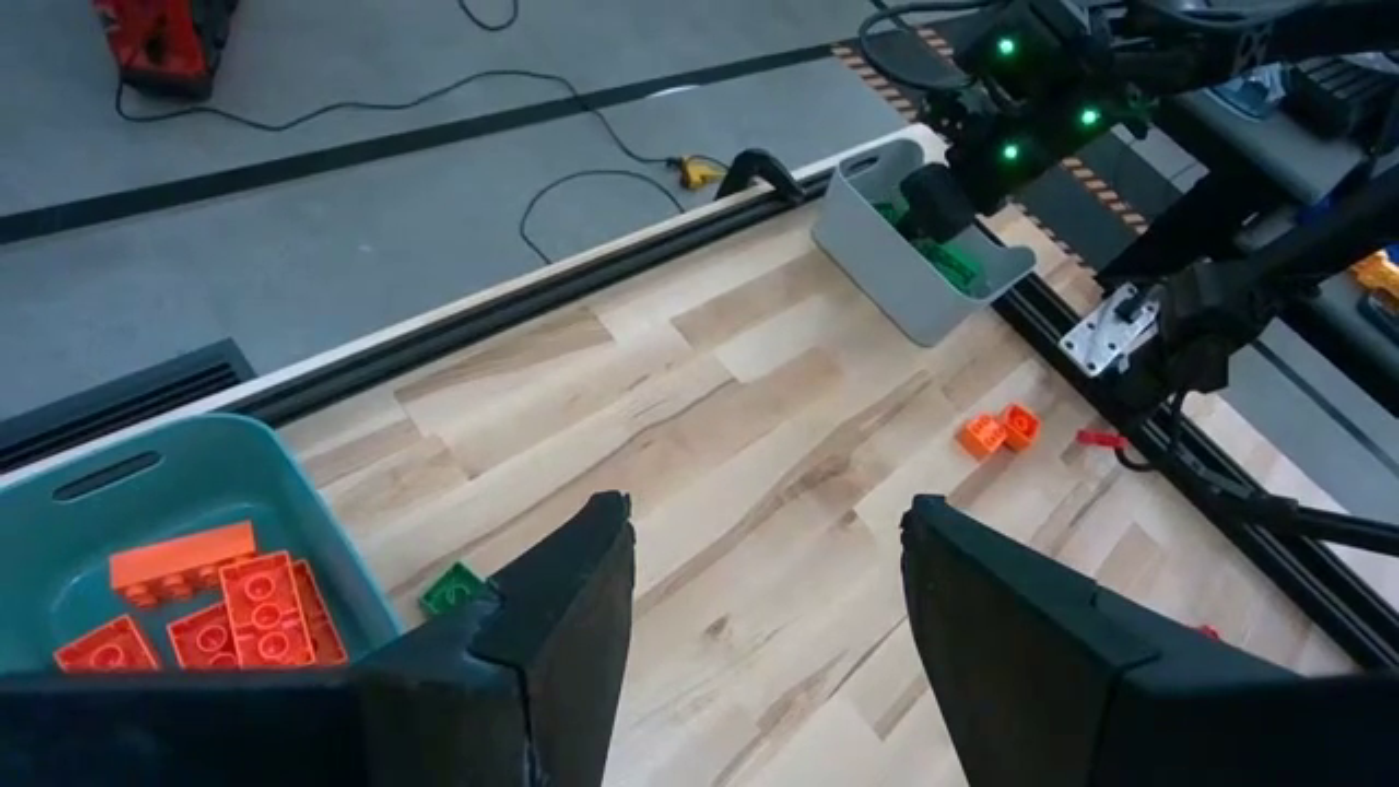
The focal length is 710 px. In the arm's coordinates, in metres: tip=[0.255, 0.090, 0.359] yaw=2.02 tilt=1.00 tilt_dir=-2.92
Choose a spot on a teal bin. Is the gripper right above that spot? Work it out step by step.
Teal bin: pixel (90, 486)
Where the gripper would land: below the image
Offset right in the image ≈ -0.237 m
Offset up in the image ≈ 0.123 m
Image right, in the arm's axes = (cos(yaw), sin(yaw)) = (cos(2.02), sin(2.02)) = (-0.434, 0.901)
Image up, in the arm's axes = (-sin(yaw), cos(yaw)) = (-0.901, -0.434)
Move = offset right × image right + offset up × image up = -0.237 × (-0.434, 0.901) + 0.123 × (-0.901, -0.434) = (-0.008, -0.267) m
Target = tip + move = (0.255, 0.090) + (-0.008, -0.267) = (0.247, -0.177) m
Distance to move = √((-0.008)² + (-0.267)²) = 0.267 m
Lined up (within 0.02 m)? 0.267 ≥ 0.02, so no
